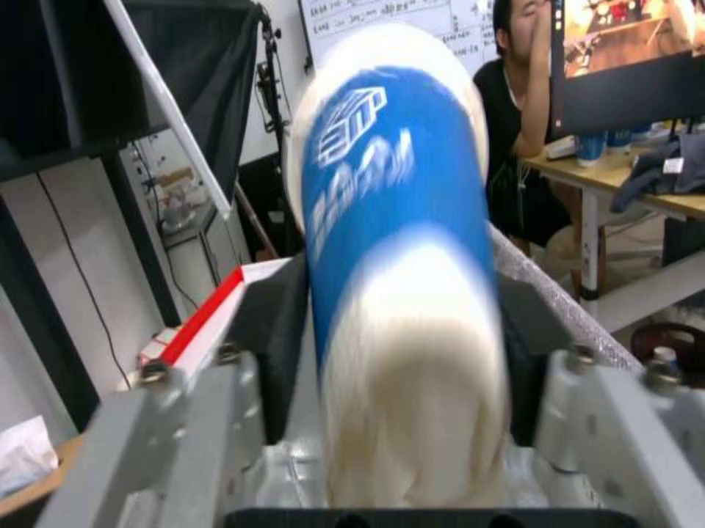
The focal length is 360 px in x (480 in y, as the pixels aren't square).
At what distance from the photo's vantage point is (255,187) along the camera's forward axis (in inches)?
99.82

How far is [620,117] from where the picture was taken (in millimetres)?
982

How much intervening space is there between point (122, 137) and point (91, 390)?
0.515m

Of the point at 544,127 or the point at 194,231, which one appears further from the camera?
the point at 194,231

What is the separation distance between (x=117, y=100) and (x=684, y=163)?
1.432 metres

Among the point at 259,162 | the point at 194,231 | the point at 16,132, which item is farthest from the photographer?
the point at 259,162

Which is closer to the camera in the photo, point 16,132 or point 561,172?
point 16,132

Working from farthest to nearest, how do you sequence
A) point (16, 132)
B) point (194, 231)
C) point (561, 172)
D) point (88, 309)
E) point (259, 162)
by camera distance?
1. point (259, 162)
2. point (194, 231)
3. point (561, 172)
4. point (88, 309)
5. point (16, 132)

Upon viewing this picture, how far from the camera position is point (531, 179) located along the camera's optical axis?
1.452 meters

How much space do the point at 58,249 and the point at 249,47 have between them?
66.6cm

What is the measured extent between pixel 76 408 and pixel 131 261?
1.545ft

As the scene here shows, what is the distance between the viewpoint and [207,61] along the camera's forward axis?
1012 millimetres

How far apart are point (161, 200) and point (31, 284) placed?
1154mm

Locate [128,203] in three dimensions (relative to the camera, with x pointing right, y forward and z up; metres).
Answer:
(-0.730, 1.121, 0.153)

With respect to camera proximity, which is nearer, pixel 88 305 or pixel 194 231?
pixel 88 305

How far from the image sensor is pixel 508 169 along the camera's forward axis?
147.0cm

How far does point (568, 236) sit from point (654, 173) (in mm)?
572

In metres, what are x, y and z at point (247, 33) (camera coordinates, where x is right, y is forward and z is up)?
(-0.338, 1.084, 0.543)

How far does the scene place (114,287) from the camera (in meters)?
1.017

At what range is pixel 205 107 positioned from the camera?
101.9 cm

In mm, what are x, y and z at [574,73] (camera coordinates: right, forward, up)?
(621, 1002, 415)

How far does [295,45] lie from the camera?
7.089 ft

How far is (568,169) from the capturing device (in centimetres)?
115.8
